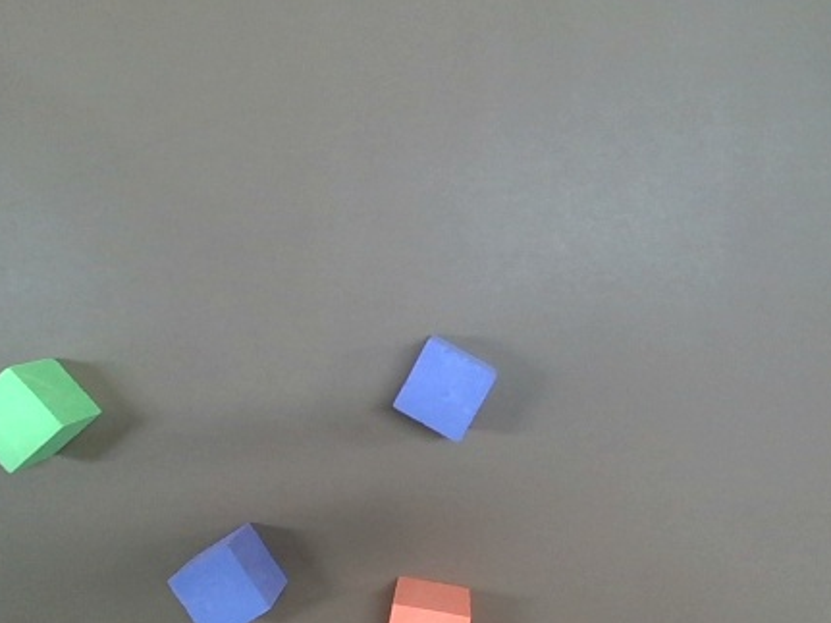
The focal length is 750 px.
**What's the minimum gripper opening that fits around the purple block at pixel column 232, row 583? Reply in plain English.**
It's about 7.4 centimeters across.

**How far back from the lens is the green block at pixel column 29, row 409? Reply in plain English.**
I'd estimate 56.0 centimeters.

